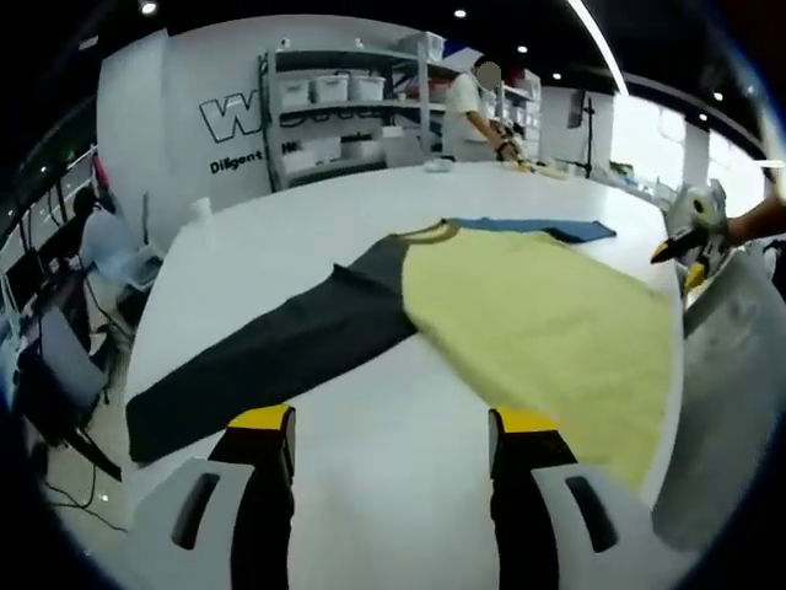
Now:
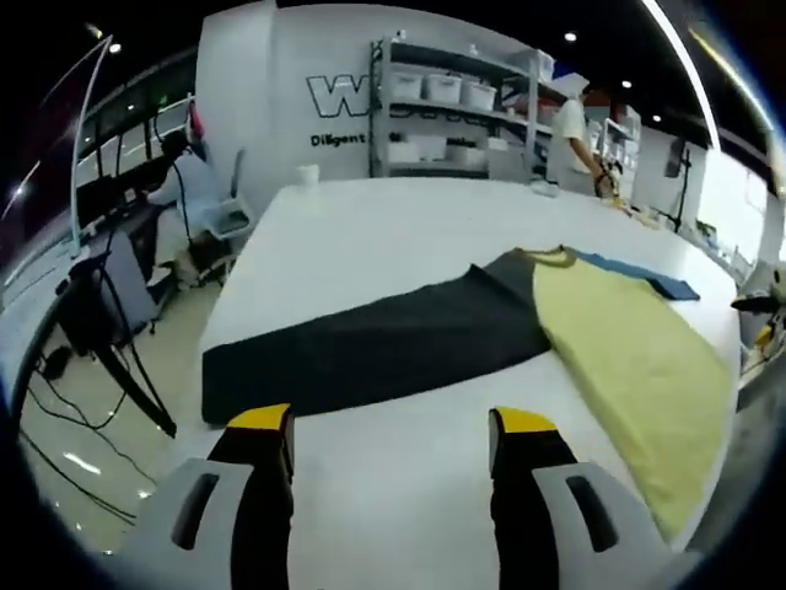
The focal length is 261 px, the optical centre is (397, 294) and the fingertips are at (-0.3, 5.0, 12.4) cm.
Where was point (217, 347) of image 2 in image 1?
[134, 398]
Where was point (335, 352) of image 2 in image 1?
[222, 377]
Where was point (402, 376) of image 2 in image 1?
[277, 386]
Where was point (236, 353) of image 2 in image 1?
[150, 399]
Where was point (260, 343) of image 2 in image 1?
[166, 384]
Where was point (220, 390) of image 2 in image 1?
[142, 434]
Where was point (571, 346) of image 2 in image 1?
[442, 322]
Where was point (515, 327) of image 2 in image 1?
[377, 318]
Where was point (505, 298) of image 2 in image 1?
[368, 290]
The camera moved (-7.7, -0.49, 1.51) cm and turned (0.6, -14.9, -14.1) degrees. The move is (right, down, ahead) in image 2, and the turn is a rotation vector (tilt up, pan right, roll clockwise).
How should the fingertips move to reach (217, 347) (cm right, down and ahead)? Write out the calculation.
Match in image 1: (134, 398)
Lens distortion: too large to triangulate
Depth by eye ≈ 21.1 cm
Right of the camera ≈ -17.9 cm
Down from the camera ≈ 5.3 cm
Offset = (right, down, depth) - fingertips = (-17.9, 5.3, 21.1) - (-0.3, 5.0, 12.4) = (-17.6, 0.3, 8.7) cm
If I closed now, would that point be between the fingertips? no
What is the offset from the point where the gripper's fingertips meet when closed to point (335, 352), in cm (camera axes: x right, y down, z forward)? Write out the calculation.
Match in image 1: (222, 377)
Lens distortion: too large to triangulate
Depth by eye ≈ 22.0 cm
Right of the camera ≈ -5.4 cm
Down from the camera ≈ 5.1 cm
Offset = (right, down, depth) - fingertips = (-5.4, 5.1, 22.0) - (-0.3, 5.0, 12.4) = (-5.1, 0.1, 9.6) cm
If I closed now, would that point be between the fingertips? no
